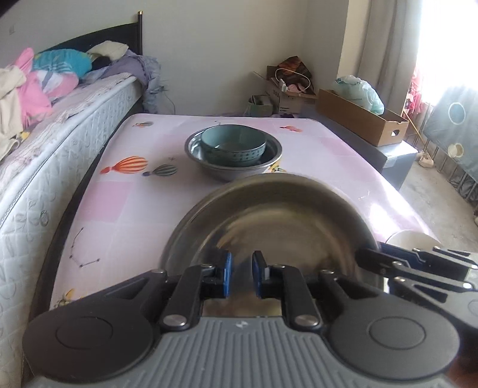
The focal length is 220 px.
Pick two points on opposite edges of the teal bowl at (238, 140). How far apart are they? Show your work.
Actual size ~ 10.8 cm
Opposite edges: (200, 143), (265, 147)
Size in pixels = sqrt((265 - 200)**2 + (147 - 143)**2) = 65 px
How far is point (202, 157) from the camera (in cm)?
35.9
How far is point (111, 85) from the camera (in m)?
0.883
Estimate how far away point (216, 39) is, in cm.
142.0
